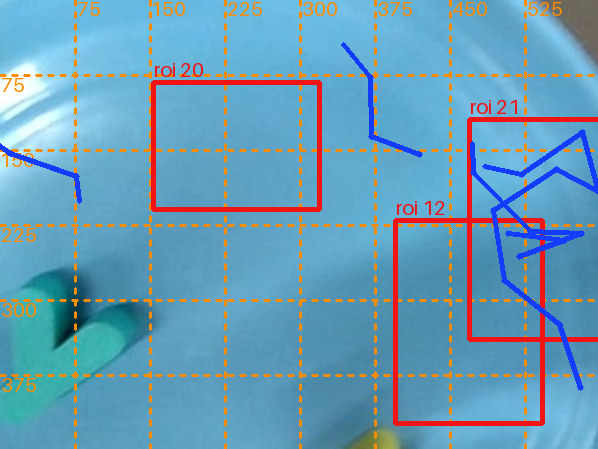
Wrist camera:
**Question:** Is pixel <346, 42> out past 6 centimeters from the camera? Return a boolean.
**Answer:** True

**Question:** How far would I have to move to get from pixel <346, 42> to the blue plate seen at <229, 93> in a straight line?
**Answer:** 2.4 centimeters

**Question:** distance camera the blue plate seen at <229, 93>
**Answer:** 15.9 centimeters

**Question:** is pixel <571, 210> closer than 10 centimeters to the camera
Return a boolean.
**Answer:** False

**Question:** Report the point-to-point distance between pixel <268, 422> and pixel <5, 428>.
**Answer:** 5.7 centimeters

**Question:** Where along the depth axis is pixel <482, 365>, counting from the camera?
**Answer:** 17.4 centimeters

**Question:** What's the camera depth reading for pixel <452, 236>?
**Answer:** 16.5 centimeters

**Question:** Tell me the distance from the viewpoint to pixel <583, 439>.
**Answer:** 17.2 centimeters

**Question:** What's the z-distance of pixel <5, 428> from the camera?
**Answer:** 18.7 centimeters

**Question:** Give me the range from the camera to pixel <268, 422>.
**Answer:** 18.3 centimeters

